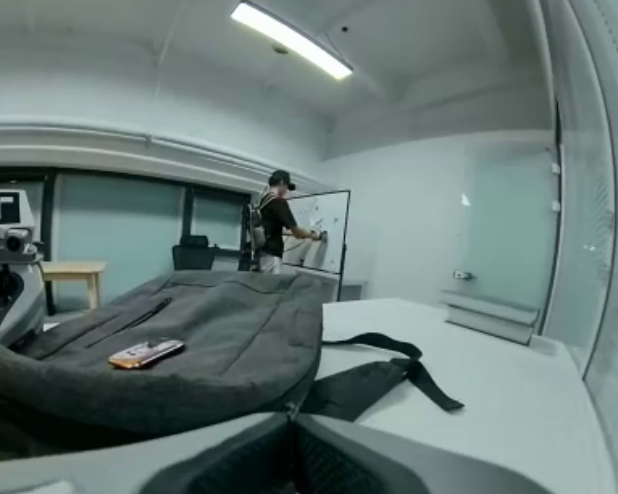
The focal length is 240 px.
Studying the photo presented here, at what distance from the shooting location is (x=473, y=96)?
7.706 feet

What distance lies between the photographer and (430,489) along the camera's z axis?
36 millimetres

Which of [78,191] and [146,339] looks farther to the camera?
[78,191]

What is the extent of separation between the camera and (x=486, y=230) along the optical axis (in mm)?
2140

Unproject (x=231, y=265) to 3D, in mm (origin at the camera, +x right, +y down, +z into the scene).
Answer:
(-1138, 254, 3490)

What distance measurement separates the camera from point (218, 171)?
3.059 meters

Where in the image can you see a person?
(279, 231)

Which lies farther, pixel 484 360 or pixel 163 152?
pixel 163 152

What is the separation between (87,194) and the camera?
227.0 centimetres

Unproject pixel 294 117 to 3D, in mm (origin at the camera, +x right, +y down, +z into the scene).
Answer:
(-204, -1995, 3640)

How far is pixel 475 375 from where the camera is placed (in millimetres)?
285

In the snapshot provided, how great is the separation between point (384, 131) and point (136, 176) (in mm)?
3232

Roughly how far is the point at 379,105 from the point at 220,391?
398.3 cm

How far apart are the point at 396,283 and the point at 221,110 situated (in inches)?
119.86

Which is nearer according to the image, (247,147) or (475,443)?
(475,443)

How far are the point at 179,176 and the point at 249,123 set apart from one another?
117.8cm

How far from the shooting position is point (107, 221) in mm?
2428

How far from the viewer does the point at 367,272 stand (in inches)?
123.30
